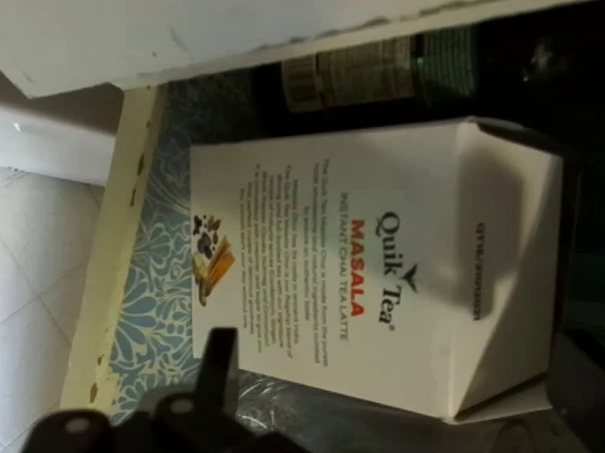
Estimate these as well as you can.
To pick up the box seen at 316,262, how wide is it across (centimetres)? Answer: The box seen at 316,262 has a width of 9.3 cm.
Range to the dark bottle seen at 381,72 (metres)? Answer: The dark bottle seen at 381,72 appears at a camera distance of 0.231 m.
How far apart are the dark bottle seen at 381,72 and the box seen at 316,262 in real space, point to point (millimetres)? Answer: distance from the dark bottle seen at 381,72 to the box seen at 316,262 is roughly 84 mm
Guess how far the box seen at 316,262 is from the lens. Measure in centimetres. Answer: Along the camera's viewing axis, the box seen at 316,262 is 21.1 cm out.
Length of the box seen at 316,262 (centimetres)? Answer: Measured along its longest side, the box seen at 316,262 is about 14.9 cm.
